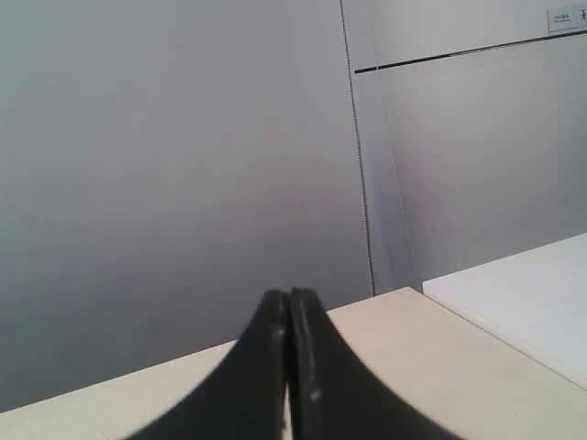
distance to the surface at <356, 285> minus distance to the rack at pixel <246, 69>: No rack visible
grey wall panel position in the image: <164, 165>
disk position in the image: No disk visible
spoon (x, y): Not found
